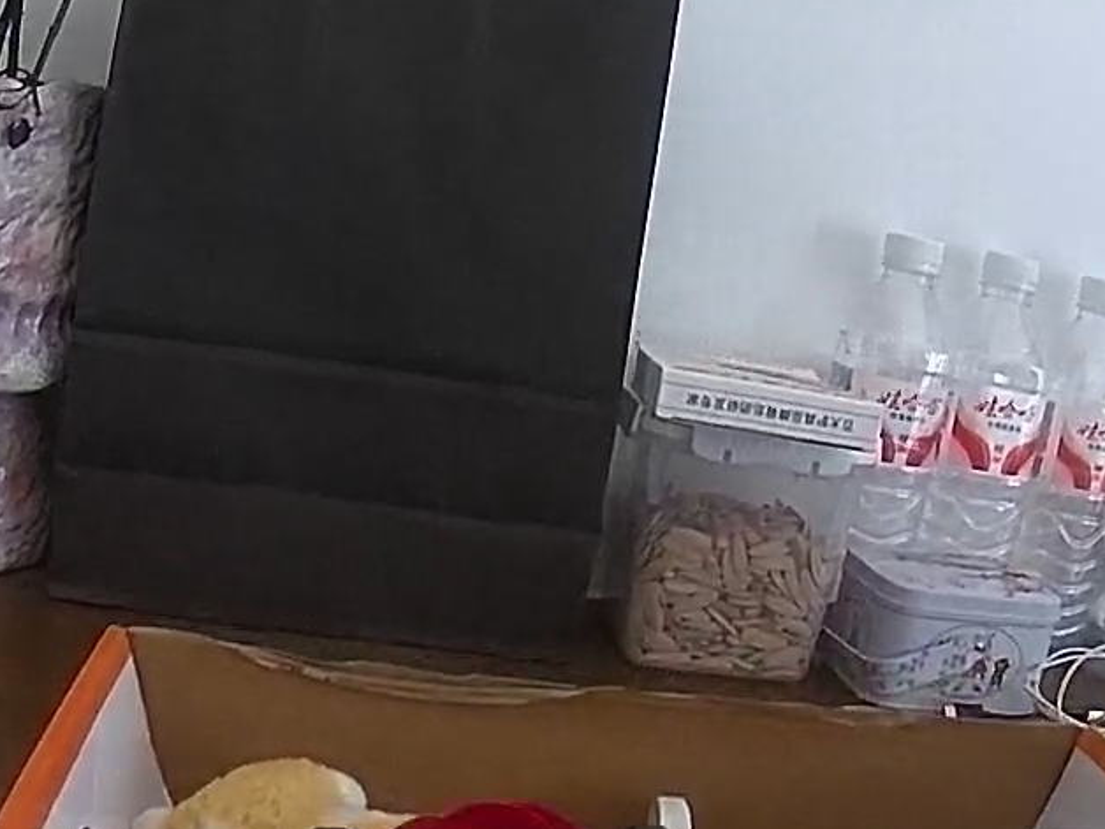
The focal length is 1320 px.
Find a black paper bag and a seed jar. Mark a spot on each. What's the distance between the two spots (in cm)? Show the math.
Black paper bag: pixel (370, 278), depth ≈ 58.0 cm
Seed jar: pixel (731, 560), depth ≈ 61.6 cm
Offset in the image plane ≈ 21.0 cm
Depth offset = 61.6 - 58.0 = 3.6 cm
Straight-line distance = sqrt(offset in the image plane^2 + depth offset^2) = sqrt(21.0^2 + 3.6^2) = 21.3 cm
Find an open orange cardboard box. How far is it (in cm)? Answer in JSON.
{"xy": [590, 771], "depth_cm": 41.0}
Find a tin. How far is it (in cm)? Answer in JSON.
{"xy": [942, 622], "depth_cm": 61.6}
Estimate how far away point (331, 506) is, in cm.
60.2
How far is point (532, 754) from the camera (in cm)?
40.7
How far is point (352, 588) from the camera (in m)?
0.612
